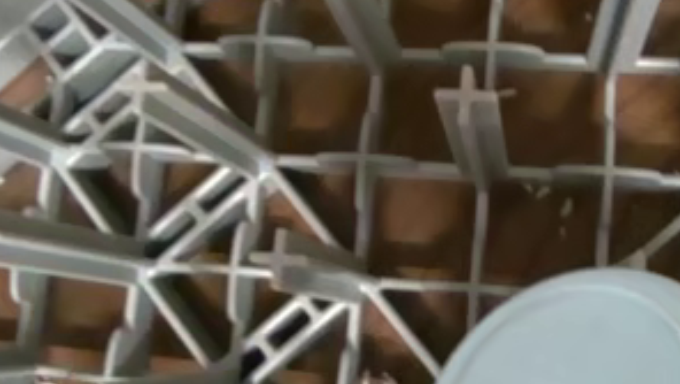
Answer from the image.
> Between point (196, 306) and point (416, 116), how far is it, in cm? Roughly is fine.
10 centimeters
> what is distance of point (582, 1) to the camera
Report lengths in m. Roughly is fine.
0.24 meters
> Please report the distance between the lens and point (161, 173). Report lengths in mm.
266 millimeters
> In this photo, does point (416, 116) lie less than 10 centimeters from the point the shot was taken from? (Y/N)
N
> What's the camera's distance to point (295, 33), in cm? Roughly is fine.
26 centimeters
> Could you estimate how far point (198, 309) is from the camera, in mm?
257 millimeters
